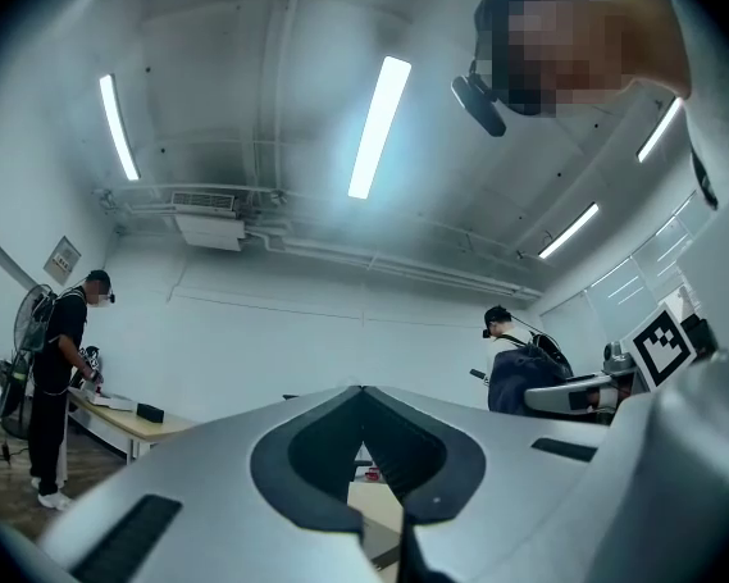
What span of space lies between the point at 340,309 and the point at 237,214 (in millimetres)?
1745

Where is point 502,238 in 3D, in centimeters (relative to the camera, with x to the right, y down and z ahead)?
(286.1, -108.8, 339.7)

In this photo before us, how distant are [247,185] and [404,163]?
2048 millimetres

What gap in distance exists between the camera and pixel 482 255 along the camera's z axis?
10.358 ft

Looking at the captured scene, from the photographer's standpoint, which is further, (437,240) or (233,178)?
(437,240)

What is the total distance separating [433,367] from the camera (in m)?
2.42

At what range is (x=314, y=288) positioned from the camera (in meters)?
2.57

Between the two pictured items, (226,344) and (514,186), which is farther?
(514,186)

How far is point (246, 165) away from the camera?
177.1 cm

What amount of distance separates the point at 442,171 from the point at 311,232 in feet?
6.91

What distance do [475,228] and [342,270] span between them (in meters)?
2.60

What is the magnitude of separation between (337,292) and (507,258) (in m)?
3.77

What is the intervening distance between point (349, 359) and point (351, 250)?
130.4 centimetres

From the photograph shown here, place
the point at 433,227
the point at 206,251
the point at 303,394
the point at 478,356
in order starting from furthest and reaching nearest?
the point at 433,227
the point at 478,356
the point at 206,251
the point at 303,394

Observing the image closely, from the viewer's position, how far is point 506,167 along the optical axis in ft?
7.20

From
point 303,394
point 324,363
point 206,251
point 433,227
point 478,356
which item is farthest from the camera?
point 433,227

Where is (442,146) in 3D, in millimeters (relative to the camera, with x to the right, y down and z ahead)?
(1027, -1915, 2075)

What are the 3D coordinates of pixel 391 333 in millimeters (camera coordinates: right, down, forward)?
(359, 568, 2524)

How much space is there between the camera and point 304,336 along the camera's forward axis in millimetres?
2203

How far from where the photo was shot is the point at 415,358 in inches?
95.46

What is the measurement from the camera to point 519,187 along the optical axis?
243.8 centimetres

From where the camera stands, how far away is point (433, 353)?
99.79 inches
